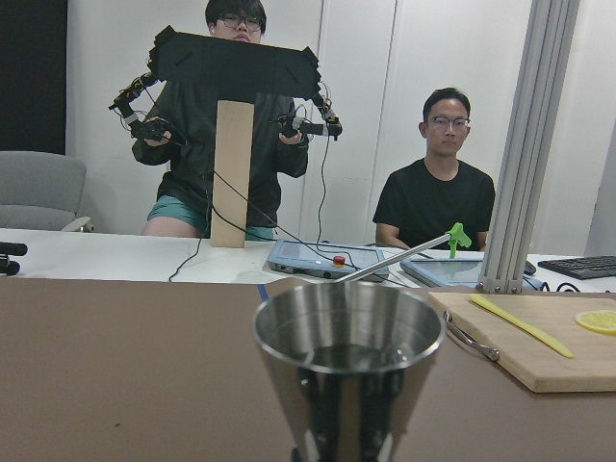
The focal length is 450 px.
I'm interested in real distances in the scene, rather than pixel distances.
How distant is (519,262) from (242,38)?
1.13m

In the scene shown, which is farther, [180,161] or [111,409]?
[180,161]

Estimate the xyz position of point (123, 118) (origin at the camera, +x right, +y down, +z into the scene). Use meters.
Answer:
(-0.543, -0.337, 1.314)

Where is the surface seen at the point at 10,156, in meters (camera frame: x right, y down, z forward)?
(-1.338, -0.346, 1.998)

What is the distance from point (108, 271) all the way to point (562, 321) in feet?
2.79

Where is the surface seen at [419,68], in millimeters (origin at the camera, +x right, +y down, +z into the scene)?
(647, -964, 2618)

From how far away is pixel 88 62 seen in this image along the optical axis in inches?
85.55

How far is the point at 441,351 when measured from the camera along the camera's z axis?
50.3 centimetres

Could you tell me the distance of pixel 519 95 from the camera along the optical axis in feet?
2.21

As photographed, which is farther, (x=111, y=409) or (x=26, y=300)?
(x=26, y=300)

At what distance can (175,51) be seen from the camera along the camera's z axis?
111.5cm

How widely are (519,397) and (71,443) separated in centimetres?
38.3

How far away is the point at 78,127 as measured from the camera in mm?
2226

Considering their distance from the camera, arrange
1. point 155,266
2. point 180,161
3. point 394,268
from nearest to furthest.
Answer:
point 155,266 < point 394,268 < point 180,161

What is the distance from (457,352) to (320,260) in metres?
0.62

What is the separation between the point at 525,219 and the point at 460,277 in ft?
1.28

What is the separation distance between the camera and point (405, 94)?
8.639ft

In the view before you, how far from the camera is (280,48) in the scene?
1.16 m

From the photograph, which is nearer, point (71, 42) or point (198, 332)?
point (198, 332)

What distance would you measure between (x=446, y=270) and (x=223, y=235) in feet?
1.97

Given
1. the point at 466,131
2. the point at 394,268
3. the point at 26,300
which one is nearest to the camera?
the point at 26,300

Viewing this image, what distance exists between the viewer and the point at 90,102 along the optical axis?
2215 mm

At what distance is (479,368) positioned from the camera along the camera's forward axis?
0.47 meters
